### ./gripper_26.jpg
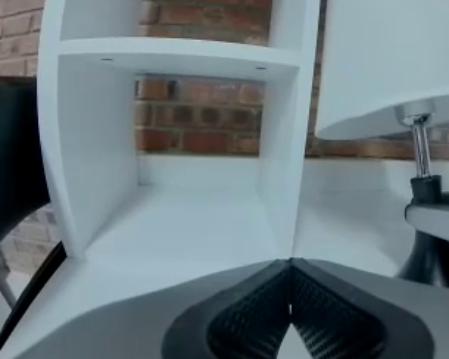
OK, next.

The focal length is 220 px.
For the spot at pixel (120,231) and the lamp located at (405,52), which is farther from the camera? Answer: It's the spot at pixel (120,231).
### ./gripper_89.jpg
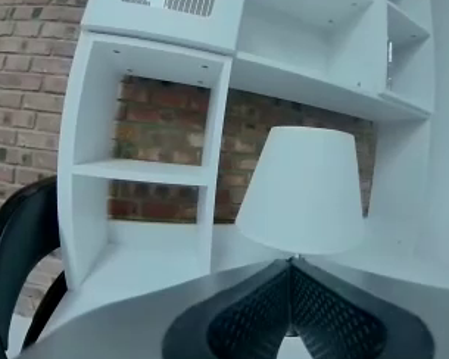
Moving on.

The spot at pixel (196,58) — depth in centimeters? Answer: 39.0 centimeters.
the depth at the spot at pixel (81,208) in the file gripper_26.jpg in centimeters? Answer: About 27.3 centimeters from the camera.
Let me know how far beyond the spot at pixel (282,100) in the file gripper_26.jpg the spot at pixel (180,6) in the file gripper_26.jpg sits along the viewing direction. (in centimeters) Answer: By about 14.7 centimeters.
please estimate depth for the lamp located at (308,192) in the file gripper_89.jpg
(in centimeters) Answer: Roughly 27.4 centimeters from the viewpoint.
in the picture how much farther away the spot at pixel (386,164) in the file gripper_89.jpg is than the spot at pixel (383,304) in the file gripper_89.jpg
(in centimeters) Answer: The spot at pixel (386,164) in the file gripper_89.jpg is farther by 66.1 centimeters.
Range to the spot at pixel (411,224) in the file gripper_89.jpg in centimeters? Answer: About 60.2 centimeters.
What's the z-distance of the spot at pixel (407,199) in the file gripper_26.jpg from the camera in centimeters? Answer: About 42.4 centimeters.
